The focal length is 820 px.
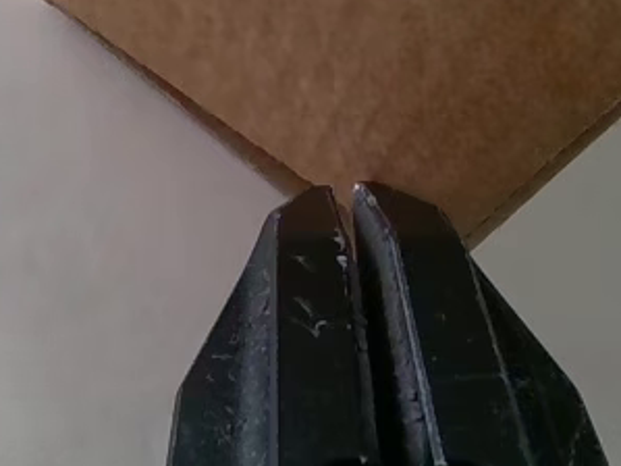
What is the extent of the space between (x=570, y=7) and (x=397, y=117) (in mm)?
23

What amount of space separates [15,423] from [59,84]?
4.6 cm

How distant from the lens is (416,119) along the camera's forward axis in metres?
0.086

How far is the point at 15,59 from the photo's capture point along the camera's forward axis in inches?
4.43

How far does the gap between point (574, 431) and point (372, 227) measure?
0.105ft

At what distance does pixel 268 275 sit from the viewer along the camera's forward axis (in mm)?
79

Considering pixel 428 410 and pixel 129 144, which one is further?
pixel 129 144

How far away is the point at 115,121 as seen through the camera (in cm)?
11.3

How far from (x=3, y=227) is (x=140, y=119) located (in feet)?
0.080

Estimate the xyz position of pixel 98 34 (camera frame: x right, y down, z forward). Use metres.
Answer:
(-0.031, -0.029, 0.117)

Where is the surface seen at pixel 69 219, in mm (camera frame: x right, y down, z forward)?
(-32, -2, 107)

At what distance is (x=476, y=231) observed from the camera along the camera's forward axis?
96 mm

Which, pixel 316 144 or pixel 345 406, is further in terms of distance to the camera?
pixel 316 144

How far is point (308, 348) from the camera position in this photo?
0.222 feet

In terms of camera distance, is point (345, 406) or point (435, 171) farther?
point (435, 171)

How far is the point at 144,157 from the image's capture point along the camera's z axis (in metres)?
0.113

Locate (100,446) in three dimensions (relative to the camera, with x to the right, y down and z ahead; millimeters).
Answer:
(-25, 25, 98)

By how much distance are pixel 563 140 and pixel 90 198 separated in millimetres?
61

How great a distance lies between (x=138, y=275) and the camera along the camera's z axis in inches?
4.18

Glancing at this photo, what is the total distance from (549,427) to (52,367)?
6.1 centimetres

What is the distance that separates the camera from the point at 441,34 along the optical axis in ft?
0.255
